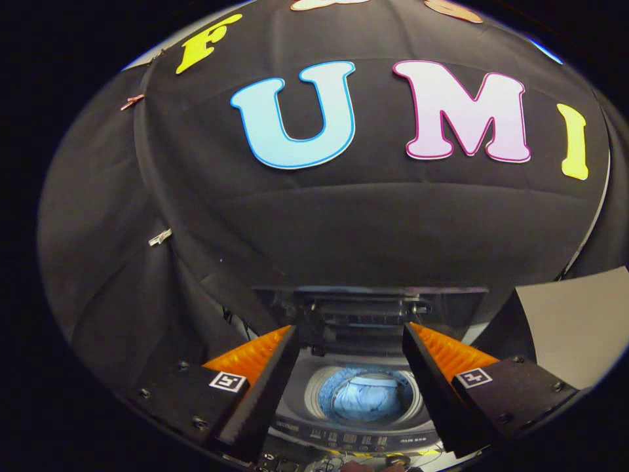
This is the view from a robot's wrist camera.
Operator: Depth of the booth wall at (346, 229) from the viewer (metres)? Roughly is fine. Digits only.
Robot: 0.60
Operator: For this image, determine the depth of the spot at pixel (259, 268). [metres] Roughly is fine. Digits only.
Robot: 0.80
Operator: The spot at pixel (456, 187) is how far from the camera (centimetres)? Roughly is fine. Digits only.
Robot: 44
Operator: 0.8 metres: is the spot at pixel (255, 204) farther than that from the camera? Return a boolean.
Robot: false
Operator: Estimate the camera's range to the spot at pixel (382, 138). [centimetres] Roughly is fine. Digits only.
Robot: 43
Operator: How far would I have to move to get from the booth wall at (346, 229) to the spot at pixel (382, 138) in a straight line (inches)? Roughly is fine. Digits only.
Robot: 12
